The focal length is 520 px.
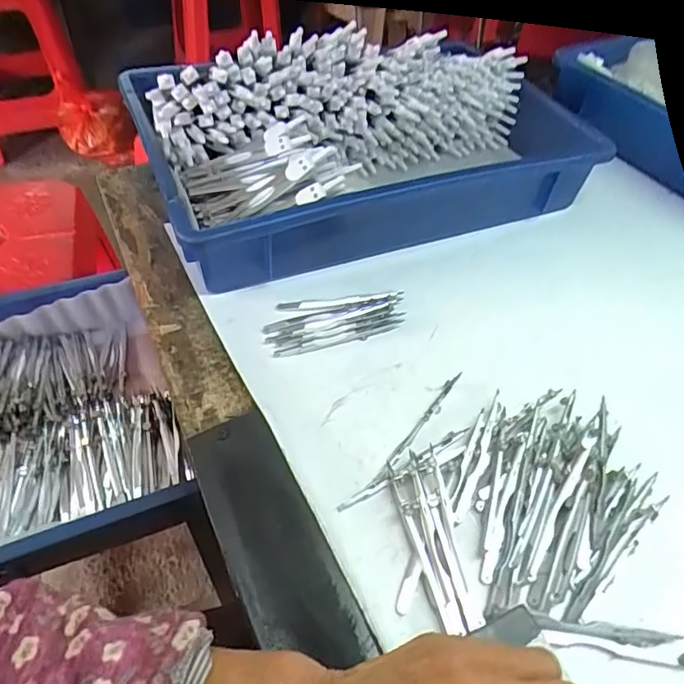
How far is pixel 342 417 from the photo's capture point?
14.81 inches

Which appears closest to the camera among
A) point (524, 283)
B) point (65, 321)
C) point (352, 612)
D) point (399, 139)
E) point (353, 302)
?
point (352, 612)

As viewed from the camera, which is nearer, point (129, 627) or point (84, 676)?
point (84, 676)

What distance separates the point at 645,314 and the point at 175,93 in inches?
19.38

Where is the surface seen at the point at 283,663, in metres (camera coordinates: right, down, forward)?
(-0.025, 0.135, 0.220)

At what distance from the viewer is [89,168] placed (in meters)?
2.090

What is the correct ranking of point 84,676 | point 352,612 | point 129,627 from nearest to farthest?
point 84,676, point 129,627, point 352,612

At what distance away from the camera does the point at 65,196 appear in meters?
0.865

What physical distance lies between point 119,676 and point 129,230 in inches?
15.17

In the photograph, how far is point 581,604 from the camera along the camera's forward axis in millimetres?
304

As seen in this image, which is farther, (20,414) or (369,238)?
(20,414)

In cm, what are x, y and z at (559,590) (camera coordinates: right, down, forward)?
(12.6, 14.4, 30.4)

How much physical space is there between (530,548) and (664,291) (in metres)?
0.343

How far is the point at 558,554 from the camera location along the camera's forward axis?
31.4 centimetres

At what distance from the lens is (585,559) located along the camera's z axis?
315mm

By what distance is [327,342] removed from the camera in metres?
0.415

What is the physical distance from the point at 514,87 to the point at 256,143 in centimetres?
31.4

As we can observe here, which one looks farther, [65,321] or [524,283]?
[65,321]

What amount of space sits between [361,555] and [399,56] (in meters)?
0.445

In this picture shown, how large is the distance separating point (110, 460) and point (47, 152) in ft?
7.133

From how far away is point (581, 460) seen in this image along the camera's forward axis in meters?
0.345

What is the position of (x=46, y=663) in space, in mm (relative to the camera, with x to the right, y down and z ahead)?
(-124, 135, 220)

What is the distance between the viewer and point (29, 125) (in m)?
2.084
